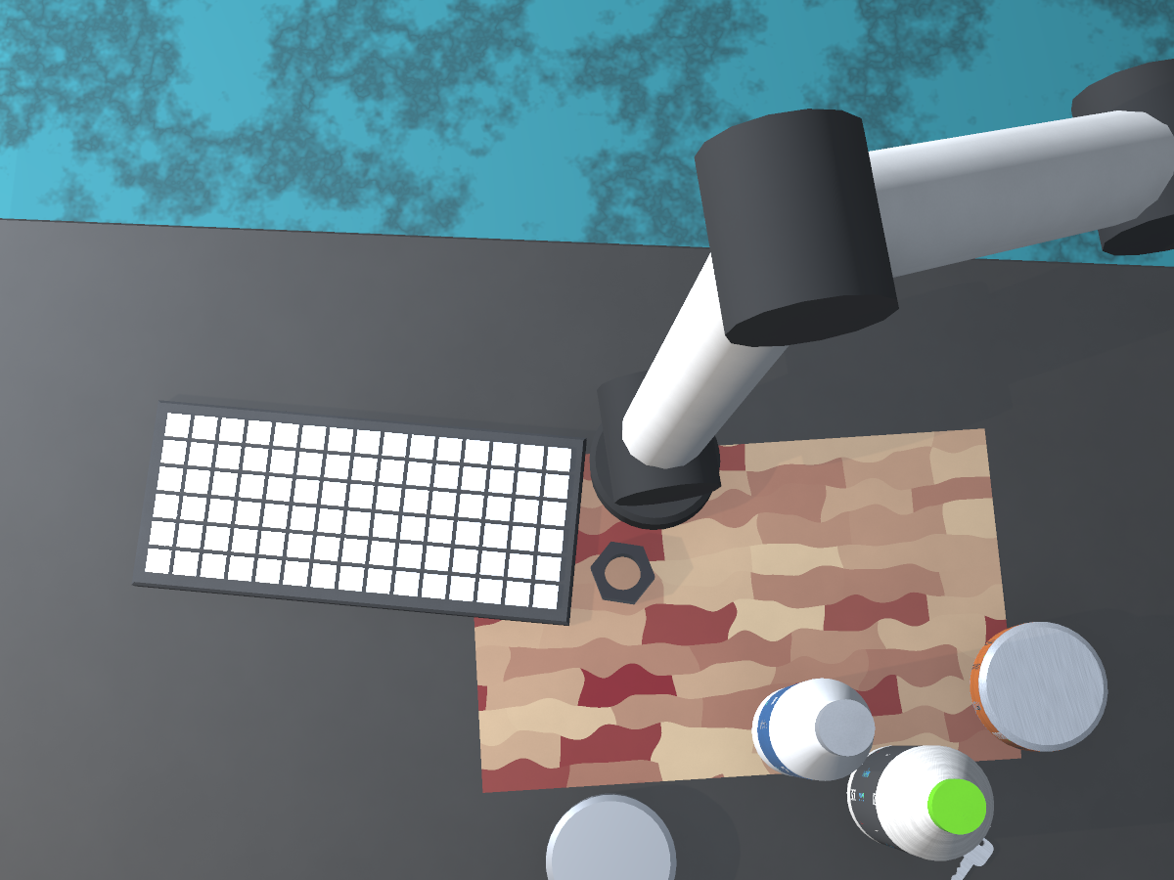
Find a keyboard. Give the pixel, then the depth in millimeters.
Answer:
(361,512), 1096 millimeters

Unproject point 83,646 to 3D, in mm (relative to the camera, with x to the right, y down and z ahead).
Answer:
(-346, 142, 1099)

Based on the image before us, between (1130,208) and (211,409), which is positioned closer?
(1130,208)

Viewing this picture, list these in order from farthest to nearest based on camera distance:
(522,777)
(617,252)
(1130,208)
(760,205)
1. (617,252)
2. (522,777)
3. (1130,208)
4. (760,205)

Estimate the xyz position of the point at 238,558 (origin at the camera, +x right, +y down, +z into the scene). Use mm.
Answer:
(-238, 81, 1091)

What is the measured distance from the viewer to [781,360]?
1.131m

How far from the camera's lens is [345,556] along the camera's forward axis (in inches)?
42.93

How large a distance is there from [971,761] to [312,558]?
0.455m

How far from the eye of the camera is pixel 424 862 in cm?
106.9

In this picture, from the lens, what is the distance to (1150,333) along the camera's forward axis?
1.132m

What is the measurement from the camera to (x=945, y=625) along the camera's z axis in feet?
3.590

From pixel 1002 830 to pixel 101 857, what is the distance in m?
0.604

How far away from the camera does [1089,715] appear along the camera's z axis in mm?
1047

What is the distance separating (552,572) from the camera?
1087mm

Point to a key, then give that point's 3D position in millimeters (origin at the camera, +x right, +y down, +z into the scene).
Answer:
(973,858), at (257, 279, 1062)

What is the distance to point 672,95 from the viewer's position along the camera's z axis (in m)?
2.062

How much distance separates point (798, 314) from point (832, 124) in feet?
0.238

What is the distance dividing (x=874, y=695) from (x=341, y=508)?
386 millimetres

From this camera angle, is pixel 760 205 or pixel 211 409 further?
pixel 211 409
